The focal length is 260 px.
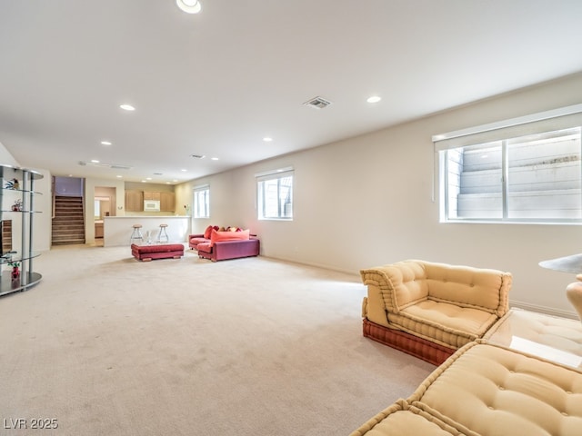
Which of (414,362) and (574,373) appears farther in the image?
(414,362)

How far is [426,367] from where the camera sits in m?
1.90

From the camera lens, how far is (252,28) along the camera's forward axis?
2086 millimetres

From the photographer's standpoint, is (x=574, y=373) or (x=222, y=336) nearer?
(x=574, y=373)

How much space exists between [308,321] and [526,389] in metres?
1.86

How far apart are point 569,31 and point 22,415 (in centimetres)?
465

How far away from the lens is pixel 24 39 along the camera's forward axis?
7.17ft

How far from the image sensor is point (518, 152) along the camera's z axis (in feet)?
10.7

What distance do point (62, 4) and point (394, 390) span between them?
349cm

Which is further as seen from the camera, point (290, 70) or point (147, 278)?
point (147, 278)

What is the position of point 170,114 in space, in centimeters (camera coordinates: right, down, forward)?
(-181, -155, 388)

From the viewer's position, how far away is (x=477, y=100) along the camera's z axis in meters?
3.35

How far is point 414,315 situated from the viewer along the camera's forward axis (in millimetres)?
2020

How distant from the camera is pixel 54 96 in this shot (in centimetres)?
324

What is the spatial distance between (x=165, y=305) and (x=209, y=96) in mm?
2691

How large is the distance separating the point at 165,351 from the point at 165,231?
8868 mm

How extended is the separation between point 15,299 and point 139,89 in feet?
10.5

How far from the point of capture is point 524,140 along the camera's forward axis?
319cm

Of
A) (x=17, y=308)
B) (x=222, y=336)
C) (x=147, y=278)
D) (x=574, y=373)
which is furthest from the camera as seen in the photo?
(x=147, y=278)

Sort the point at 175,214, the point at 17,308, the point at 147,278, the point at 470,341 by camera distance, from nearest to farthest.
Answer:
1. the point at 470,341
2. the point at 17,308
3. the point at 147,278
4. the point at 175,214

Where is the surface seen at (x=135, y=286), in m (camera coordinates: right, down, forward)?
(-2.43, 1.08, 4.04)

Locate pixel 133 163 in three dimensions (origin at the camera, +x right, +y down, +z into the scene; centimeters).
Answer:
(-449, -157, 734)

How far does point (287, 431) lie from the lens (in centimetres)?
135
